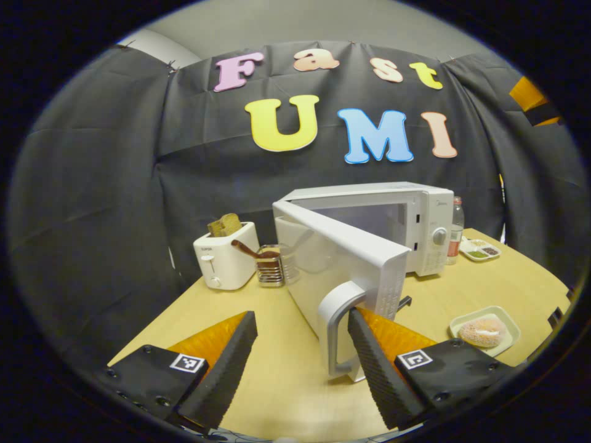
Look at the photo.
### Out of the door handle located at 331,332 and the wooden table located at 274,368, which is closer in?
The door handle

### camera to the spot at pixel 329,147 distance pls
Report lengths in centimetres.
84.0 centimetres

### Checking: how far is the wooden table located at 274,368 from the door handle located at 331,332 (centimetres)?
23.8 centimetres

### the depth at the spot at pixel 268,160 (centimetres)?
84.1 centimetres

### What's farther from the viewpoint: the spot at pixel 418,98 or the spot at pixel 439,280?
The spot at pixel 418,98

### Is the spot at pixel 240,179 at a shallower depth than the spot at pixel 394,359?
No

